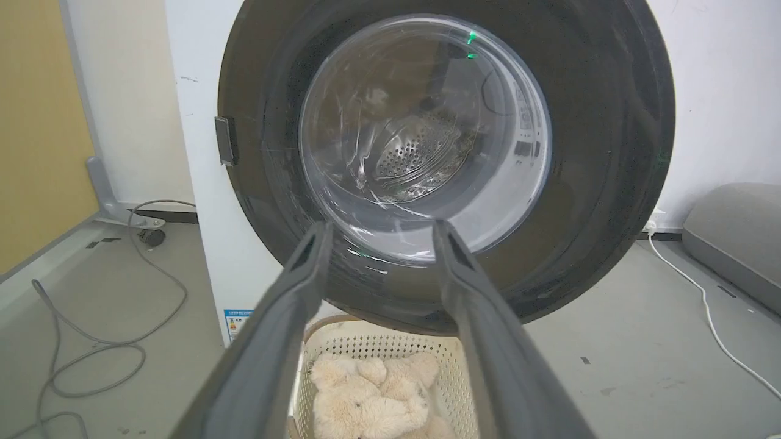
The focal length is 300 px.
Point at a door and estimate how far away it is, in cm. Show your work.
Location: (611, 152)
Edge pixels: (226, 167), (669, 167)
Size in pixels = 669 − 226 = 443 px
True size ≈ 48.9 cm
Depth = focal length × true size ÷ size in pixels = 300 × 48.9 ÷ 443 = 33.1 cm
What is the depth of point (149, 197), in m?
0.97
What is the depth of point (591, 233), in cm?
34.4
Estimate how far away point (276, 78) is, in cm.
36.2
